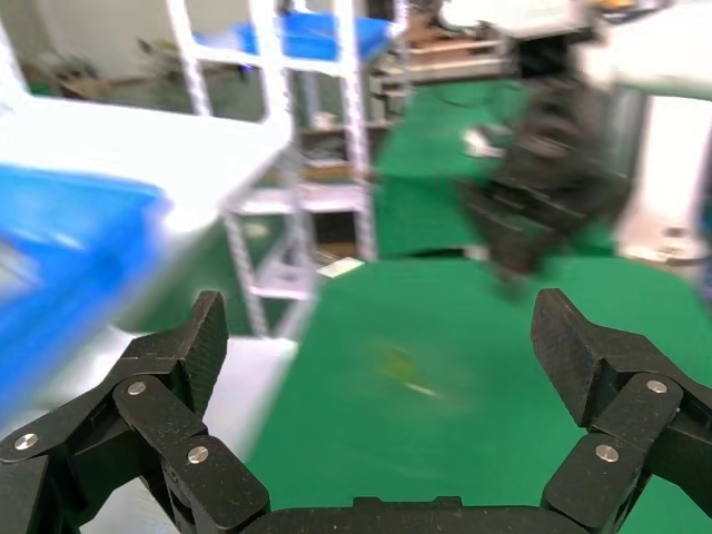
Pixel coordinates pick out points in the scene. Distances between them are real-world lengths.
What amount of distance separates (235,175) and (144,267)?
0.812 ft

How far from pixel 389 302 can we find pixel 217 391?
0.314 meters

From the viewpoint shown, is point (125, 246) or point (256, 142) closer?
point (125, 246)

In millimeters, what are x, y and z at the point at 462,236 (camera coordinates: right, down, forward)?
(294, -84, 1353)

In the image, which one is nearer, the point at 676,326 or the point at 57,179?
the point at 57,179

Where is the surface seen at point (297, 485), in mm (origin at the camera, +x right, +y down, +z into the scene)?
(-63, 235, 515)

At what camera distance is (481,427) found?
1.812 feet

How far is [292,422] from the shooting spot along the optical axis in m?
0.591

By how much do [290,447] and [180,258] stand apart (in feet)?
0.830

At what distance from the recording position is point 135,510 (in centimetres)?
59.1

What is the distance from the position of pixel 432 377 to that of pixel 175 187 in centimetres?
41.0

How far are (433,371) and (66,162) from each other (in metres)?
0.611

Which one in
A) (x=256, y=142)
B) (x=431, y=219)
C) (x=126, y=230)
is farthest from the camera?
(x=431, y=219)

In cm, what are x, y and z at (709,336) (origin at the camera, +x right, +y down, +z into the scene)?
(46.1, 9.1, 63.7)

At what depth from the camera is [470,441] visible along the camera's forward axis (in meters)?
0.538

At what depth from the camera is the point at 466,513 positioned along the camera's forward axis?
71 mm

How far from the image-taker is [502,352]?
2.143 feet

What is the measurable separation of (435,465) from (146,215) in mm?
385

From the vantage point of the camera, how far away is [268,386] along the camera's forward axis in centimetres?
77.6

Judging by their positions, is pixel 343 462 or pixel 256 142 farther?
pixel 256 142

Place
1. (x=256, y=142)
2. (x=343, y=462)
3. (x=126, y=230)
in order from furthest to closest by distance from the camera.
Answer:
(x=256, y=142)
(x=343, y=462)
(x=126, y=230)

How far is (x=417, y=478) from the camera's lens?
1.661ft

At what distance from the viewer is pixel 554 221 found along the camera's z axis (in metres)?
0.339
